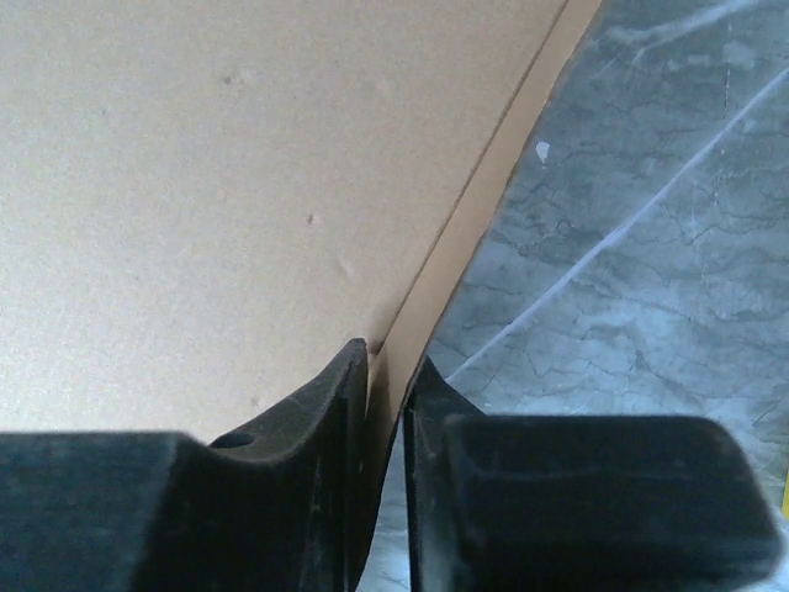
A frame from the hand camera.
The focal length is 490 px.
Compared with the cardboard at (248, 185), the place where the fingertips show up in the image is lower.
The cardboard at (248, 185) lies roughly 72 millimetres from the fingertips.
